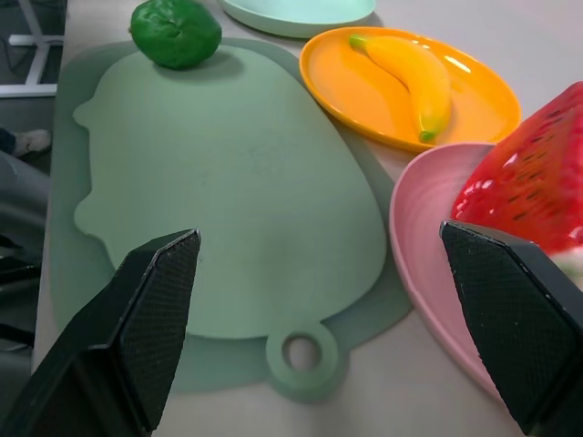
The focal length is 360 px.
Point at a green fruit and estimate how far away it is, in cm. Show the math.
Pixel: (175, 32)
Edges: (132, 34), (220, 34)
Size in the image = 220 - 132 = 88 px
Physical size ≈ 6.9 cm
Depth = focal length · physical size / size in the image = 360 · 6.9 / 88 = 28.2 cm
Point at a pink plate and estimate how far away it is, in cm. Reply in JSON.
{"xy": [430, 184], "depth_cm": 23.8}
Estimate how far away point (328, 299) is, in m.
0.187
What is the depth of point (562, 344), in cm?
5.9
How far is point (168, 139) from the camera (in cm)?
24.9
